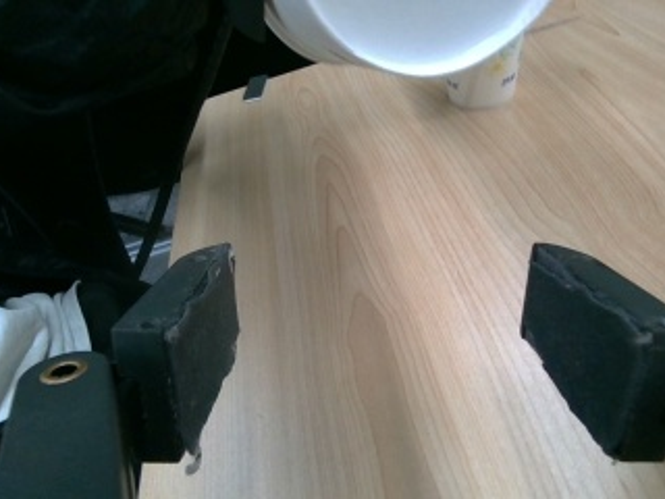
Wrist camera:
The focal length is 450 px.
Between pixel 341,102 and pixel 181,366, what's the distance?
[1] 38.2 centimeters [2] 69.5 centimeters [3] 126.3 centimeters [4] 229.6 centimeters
1
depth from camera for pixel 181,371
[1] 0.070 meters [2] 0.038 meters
1
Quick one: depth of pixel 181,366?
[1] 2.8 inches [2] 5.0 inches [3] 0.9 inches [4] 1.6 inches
1
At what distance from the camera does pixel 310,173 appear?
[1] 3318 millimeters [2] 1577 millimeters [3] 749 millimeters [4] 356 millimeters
4
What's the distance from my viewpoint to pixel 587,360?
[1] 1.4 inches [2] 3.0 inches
2
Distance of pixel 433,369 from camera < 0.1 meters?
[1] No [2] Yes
1
